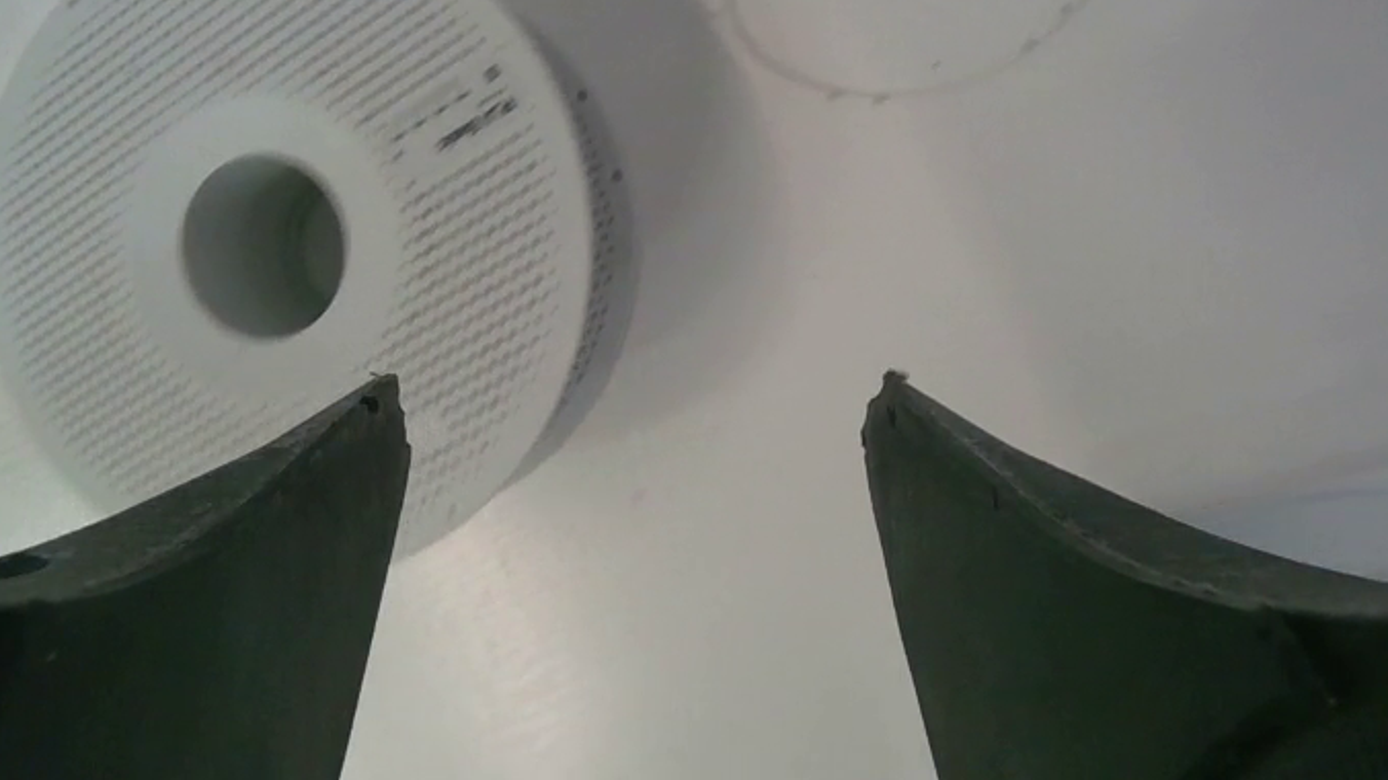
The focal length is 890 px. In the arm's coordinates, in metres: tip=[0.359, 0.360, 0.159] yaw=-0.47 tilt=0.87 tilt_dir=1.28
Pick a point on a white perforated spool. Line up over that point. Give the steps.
White perforated spool: at (278, 35)
Spot straight below the gripper: (733, 325)
Offset right in the picture: about -0.121 m
Offset up in the picture: about 0.086 m
Picture right, in the arm's axes = (cos(yaw), sin(yaw)) = (cos(-0.47), sin(-0.47)) = (0.892, -0.453)
Picture up, in the arm's axes = (-sin(yaw), cos(yaw)) = (0.453, 0.892)
Move = offset right * picture right + offset up * picture up = -0.121 * (0.892, -0.453) + 0.086 * (0.453, 0.892) = (-0.069, 0.132) m
New position = tip + move = (0.359, 0.360) + (-0.069, 0.132) = (0.290, 0.492) m
Length of the move = sqrt((-0.069)^2 + 0.132^2) = 0.149 m
Lined up before moving (within 0.02 m)? 0.149 >= 0.02, so no
